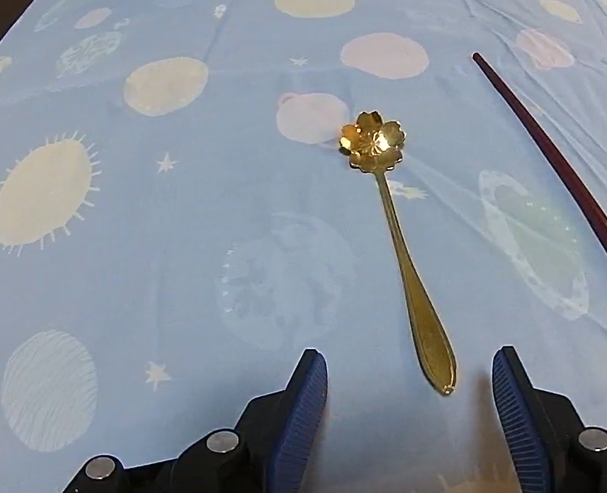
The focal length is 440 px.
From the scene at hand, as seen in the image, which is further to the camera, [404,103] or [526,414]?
[404,103]

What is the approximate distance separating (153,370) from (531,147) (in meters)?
0.189

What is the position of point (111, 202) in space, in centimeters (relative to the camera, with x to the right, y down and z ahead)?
(-8.7, -1.9, 18.1)

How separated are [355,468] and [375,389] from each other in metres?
0.026

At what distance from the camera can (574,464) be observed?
6.4cm

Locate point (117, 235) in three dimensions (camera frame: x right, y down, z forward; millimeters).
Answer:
(-79, -4, 171)

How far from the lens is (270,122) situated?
0.199m

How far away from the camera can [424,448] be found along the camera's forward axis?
121 millimetres

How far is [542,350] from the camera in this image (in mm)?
133

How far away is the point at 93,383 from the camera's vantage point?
14.0 cm

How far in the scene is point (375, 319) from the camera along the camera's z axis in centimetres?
14.6

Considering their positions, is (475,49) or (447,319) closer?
(447,319)

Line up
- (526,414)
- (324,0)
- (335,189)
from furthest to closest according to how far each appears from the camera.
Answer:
(324,0)
(335,189)
(526,414)

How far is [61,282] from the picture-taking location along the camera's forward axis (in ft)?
0.530

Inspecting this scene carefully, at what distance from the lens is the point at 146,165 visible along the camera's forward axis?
19.0 cm

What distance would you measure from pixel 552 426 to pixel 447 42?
0.228 m

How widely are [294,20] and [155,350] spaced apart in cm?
20.9

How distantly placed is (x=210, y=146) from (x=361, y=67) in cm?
9.2

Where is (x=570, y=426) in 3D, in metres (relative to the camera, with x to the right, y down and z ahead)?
(0.054, 0.039, 0.073)

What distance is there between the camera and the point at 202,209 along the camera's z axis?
0.573 ft

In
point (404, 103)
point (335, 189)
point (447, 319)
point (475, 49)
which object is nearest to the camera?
point (447, 319)

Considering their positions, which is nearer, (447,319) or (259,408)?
(259,408)

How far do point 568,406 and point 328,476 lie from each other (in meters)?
0.074
